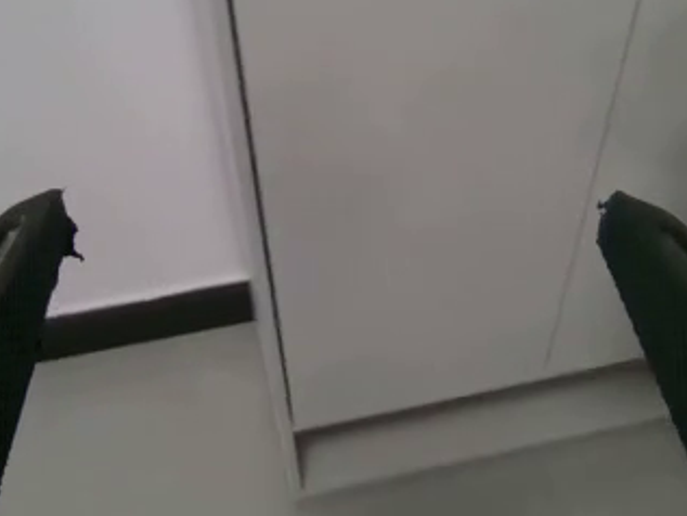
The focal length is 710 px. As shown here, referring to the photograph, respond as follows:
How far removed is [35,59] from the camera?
56.5 centimetres

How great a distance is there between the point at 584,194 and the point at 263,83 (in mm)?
251

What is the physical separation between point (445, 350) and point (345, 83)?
276 millimetres

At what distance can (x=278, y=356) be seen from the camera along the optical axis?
51.9cm

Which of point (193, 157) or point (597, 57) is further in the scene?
point (193, 157)

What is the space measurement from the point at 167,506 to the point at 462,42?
52.0 centimetres

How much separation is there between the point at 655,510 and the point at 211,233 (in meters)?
0.512

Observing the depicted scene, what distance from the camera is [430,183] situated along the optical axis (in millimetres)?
445

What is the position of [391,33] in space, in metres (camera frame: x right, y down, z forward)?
(0.023, -0.117, 0.366)

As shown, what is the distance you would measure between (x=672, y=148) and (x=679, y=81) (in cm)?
5.5

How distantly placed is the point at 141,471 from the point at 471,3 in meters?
0.550

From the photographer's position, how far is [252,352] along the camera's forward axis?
782mm

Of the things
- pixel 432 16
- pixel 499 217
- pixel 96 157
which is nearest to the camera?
pixel 432 16

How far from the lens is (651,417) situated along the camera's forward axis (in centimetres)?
74.9

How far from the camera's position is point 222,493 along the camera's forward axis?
2.242ft

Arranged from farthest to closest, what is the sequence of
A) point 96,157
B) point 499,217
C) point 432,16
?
1. point 96,157
2. point 499,217
3. point 432,16

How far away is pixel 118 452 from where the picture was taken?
0.708 m

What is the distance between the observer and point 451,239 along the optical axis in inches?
19.23

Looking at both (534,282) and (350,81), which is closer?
(350,81)

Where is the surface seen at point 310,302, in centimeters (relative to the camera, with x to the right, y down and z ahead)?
(-2.5, 3.1, 48.8)

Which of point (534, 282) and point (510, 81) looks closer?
point (510, 81)

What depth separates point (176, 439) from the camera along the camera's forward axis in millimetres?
717

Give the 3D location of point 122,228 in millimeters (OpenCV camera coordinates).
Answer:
(-230, -30, 705)
